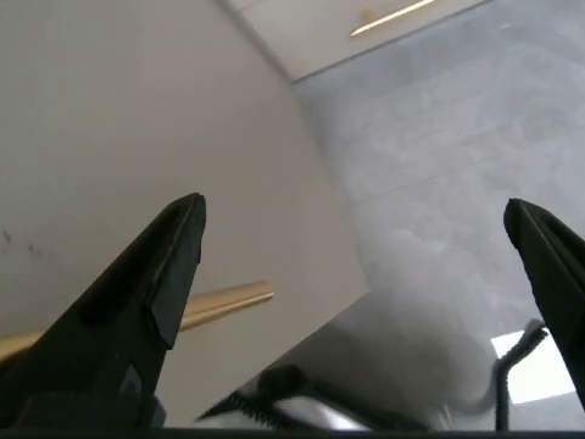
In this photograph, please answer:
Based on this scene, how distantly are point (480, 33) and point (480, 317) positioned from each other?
52.9cm

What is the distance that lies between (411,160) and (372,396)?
0.459 metres

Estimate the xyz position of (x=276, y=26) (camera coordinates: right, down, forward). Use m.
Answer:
(-0.022, -0.272, 0.566)

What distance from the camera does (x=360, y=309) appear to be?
77.7 centimetres

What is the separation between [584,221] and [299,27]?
1.831ft

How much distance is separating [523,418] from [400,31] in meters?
0.696

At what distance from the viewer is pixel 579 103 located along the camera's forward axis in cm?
65.3

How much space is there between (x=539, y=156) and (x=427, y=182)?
0.646 ft

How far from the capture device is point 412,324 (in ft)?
2.389

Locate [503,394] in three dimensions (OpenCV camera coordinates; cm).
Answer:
(36.6, 30.3, 66.0)

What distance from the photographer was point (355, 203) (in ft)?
2.570

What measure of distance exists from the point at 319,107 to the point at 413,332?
0.480 m

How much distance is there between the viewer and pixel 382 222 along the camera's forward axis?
761 millimetres

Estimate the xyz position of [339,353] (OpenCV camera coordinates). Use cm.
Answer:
(9.3, 26.1, 77.7)

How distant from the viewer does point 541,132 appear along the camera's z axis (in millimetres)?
669

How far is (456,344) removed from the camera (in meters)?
0.701

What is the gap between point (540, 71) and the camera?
68.3 centimetres

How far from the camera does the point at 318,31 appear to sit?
0.602 metres
